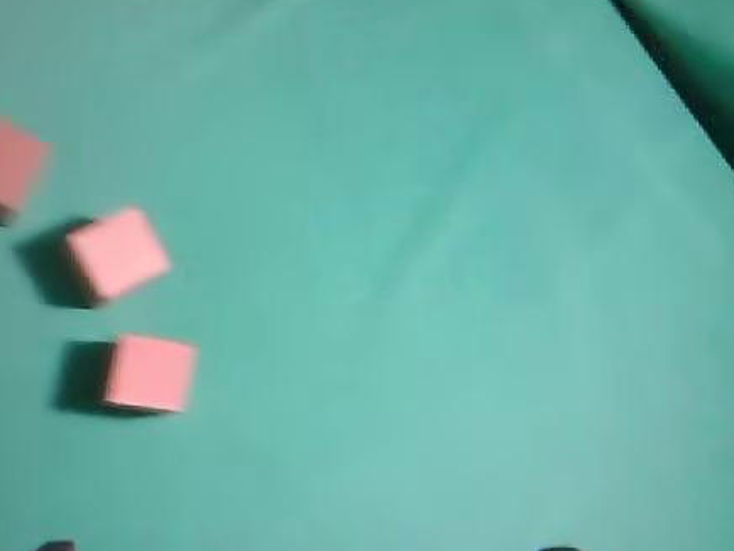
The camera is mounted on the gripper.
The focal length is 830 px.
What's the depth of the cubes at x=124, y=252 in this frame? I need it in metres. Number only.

0.353

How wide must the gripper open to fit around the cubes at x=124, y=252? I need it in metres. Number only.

0.037

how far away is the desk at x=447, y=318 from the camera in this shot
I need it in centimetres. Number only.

43.6

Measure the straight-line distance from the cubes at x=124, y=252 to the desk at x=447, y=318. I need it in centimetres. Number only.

17.4

